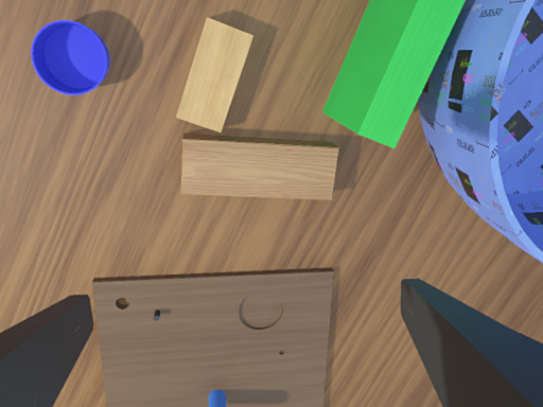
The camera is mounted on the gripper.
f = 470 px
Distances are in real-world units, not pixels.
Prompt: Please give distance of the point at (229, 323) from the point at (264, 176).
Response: 15.0 cm

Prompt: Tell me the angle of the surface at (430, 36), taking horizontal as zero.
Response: 0°

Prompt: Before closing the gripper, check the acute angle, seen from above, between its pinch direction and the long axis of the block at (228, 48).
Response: 67°

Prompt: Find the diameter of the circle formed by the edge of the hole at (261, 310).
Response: 4.2 cm

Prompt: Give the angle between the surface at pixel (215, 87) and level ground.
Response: 0°

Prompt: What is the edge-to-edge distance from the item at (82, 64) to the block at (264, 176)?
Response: 7.0 cm

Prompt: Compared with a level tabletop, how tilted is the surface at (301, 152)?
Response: 2°

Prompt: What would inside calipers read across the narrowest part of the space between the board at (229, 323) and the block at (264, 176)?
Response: 7.5 cm

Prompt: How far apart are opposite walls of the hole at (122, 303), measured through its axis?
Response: 1.2 cm

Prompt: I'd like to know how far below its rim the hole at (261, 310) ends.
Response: 0.3 cm

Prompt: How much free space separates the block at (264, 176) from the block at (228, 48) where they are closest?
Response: 0.6 cm

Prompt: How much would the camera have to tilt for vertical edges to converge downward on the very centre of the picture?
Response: 21°

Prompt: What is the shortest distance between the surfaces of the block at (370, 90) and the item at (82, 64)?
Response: 16.9 cm

